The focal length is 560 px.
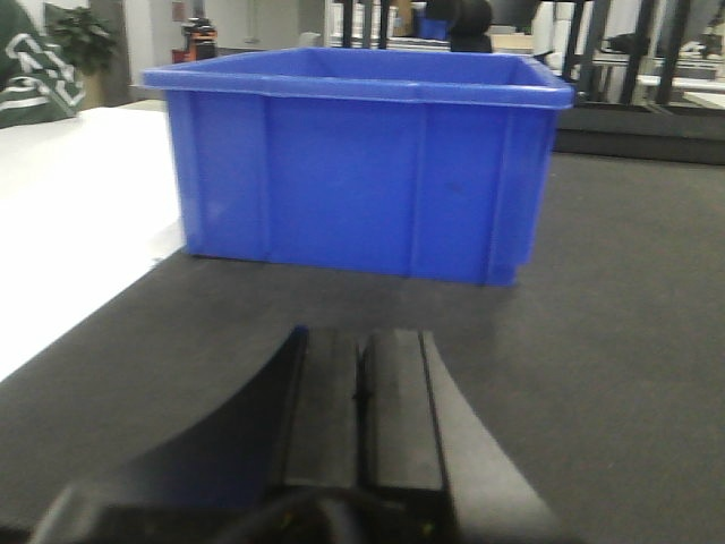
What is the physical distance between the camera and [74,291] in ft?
1.55

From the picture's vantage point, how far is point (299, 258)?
1.707 ft

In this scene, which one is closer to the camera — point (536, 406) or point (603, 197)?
point (536, 406)

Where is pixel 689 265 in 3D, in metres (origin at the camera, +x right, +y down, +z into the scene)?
(0.339, 0.018, 0.558)

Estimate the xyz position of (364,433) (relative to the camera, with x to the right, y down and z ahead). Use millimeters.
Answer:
(3, 28, 85)

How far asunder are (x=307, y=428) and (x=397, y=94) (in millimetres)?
381

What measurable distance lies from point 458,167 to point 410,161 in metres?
0.04

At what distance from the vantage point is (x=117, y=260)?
1.719 feet

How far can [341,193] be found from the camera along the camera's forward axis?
0.49m

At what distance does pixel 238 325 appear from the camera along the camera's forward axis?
423 millimetres

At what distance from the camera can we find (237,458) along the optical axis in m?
0.07

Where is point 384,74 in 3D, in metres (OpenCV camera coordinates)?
(0.055, -0.258, 0.831)

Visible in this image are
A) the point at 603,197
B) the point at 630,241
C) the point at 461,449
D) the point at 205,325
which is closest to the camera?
the point at 461,449

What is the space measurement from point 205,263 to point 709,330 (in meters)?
0.43

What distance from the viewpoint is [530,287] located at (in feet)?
1.62

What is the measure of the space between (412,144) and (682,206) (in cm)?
48.2

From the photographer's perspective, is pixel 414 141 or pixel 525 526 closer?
pixel 525 526

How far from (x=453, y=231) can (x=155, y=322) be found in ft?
0.84

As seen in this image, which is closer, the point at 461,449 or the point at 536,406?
the point at 461,449

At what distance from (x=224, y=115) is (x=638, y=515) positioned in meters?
0.40

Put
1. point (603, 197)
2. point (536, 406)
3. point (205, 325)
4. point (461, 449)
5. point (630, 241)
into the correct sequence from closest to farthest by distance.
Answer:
point (461, 449)
point (536, 406)
point (205, 325)
point (630, 241)
point (603, 197)

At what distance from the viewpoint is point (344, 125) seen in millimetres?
458

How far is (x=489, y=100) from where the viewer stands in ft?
1.40
